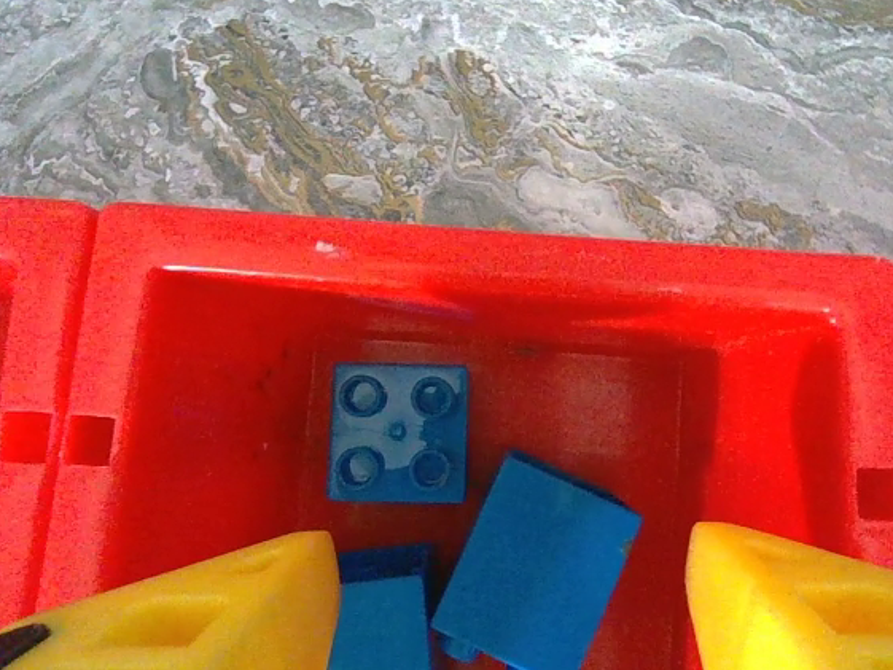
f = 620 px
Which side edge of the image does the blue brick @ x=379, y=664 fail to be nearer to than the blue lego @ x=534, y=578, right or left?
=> right
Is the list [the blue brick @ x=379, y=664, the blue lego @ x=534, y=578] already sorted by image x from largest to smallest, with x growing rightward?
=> no
